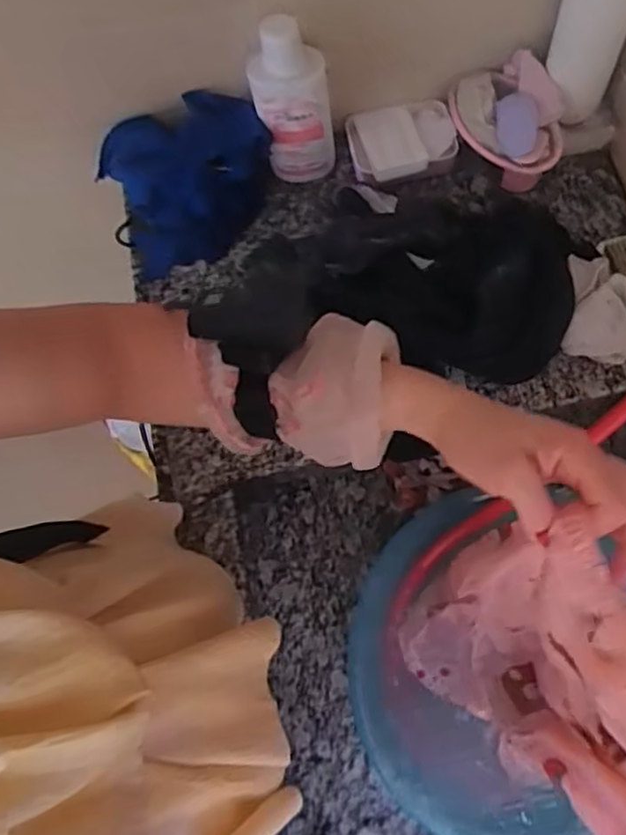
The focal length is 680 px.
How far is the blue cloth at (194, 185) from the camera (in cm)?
78.2
